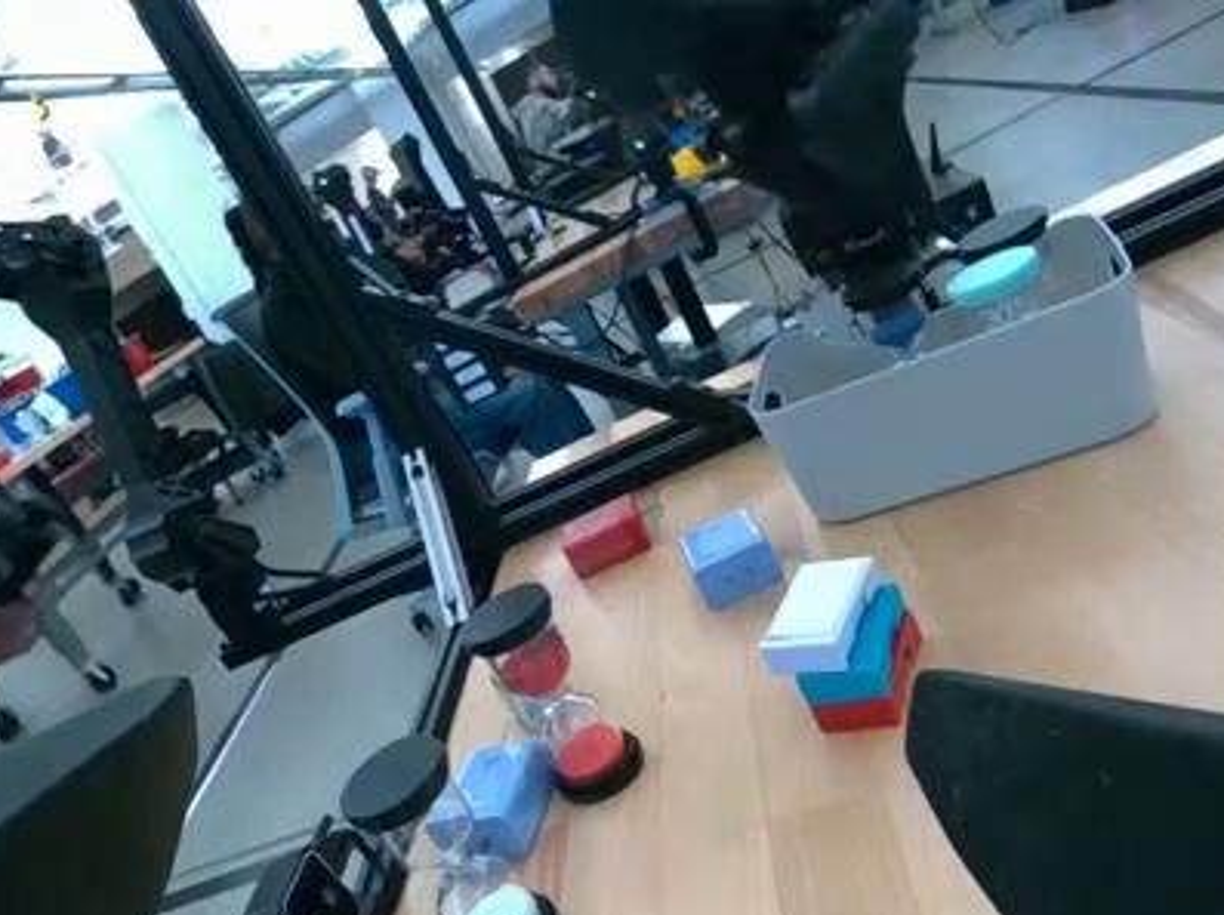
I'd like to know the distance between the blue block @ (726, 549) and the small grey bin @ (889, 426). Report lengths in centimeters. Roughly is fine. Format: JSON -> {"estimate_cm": 11}
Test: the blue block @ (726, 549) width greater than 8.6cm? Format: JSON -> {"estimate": false}
